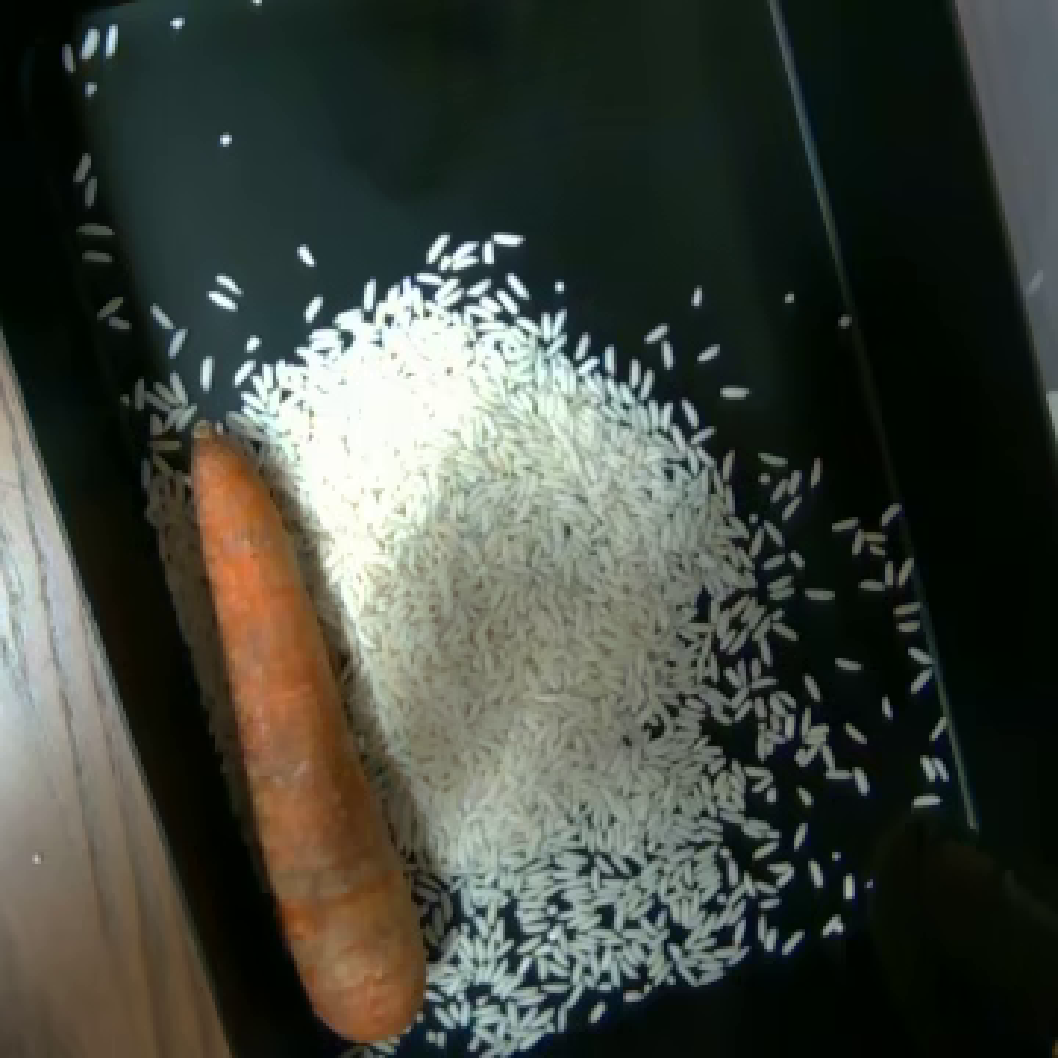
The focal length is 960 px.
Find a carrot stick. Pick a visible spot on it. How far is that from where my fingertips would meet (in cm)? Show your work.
Where the fingertips would meet: at (410, 869), depth ≈ 9.5 cm
Carrot stick: at (348, 915), depth ≈ 18.6 cm
Forward = object depth - fingertip depth = 18.6 - 9.5 = 9.1 cm
Right of the fingertips ≈ -1.3 cm
Down from the fingertips ≈ 4.1 cm
Total distance = √(forward² + right² + down²) = √(9.1² + (-1.3)² + 4.1²) = 10.1 cm
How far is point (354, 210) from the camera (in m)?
0.206
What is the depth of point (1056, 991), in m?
0.066
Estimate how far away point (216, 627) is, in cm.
20.4
